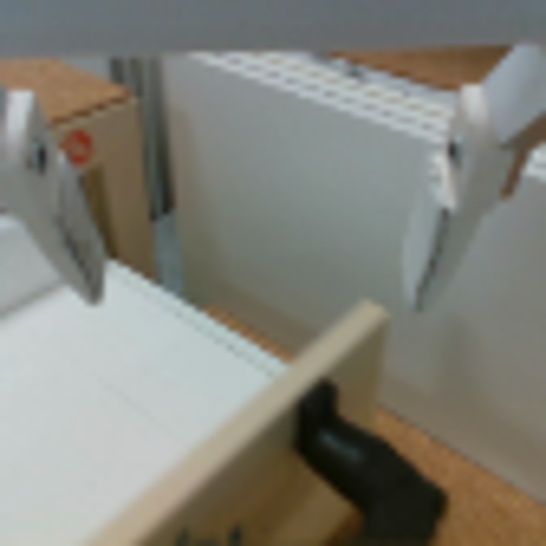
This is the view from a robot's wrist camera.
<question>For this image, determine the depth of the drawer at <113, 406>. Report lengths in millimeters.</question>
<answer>404</answer>
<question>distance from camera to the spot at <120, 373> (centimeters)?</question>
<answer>42.6</answer>
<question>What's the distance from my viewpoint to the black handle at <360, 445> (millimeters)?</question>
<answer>327</answer>
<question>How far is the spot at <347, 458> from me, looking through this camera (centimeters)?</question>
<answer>32.4</answer>
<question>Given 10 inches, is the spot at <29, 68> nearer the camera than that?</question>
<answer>No.</answer>
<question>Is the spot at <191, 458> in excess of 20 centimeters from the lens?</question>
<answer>Yes.</answer>
